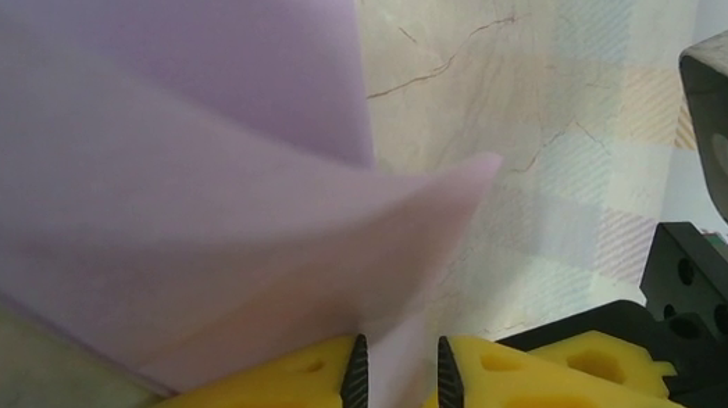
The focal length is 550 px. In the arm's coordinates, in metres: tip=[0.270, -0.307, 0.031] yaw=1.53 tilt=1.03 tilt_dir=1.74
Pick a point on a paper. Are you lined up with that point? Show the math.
Paper: pixel (154, 29)
Spot straight below the gripper: (329, 336)
Error right in the picture ≈ -0.029 m
Error up in the picture ≈ 0.056 m
Picture right, in the arm's axes = (cos(yaw), sin(yaw)) = (cos(1.53), sin(1.53)) = (0.041, 0.999)
Picture up, in the arm's axes = (-sin(yaw), cos(yaw)) = (-0.999, 0.041)
Move = error right · picture right + error up · picture up = -0.029 · (0.041, 0.999) + 0.056 · (-0.999, 0.041) = (-0.057, -0.027) m
Target = tip + move = (0.270, -0.307) + (-0.057, -0.027) = (0.213, -0.334) m
Length of the move = √((-0.057)² + (-0.027)²) = 0.063 m
Lined up (within 0.02 m)? 0.063 ≥ 0.02, so no
